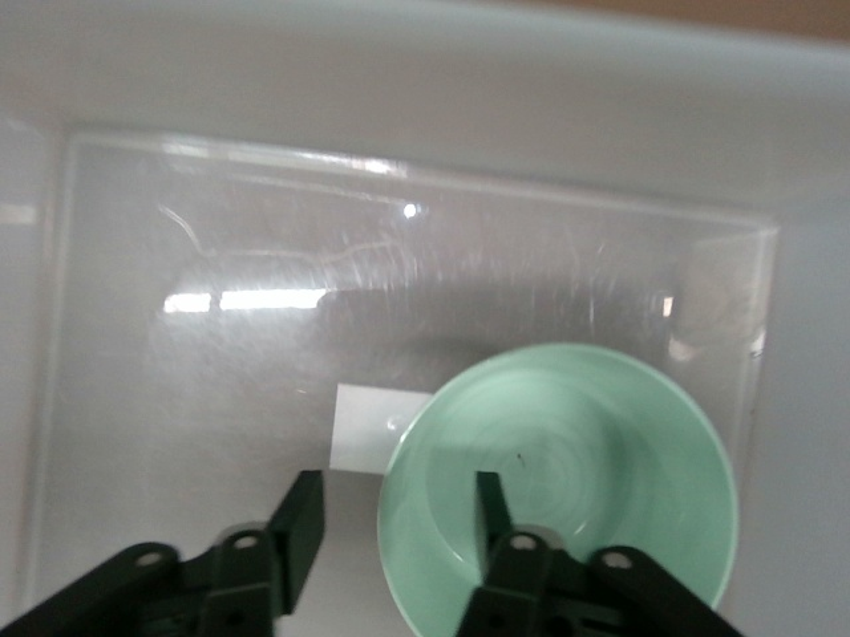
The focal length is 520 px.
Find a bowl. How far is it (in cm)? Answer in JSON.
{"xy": [571, 465], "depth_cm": 21.8}
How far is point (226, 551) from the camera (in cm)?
11.3
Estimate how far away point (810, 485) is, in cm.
20.2
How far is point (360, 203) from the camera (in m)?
0.212
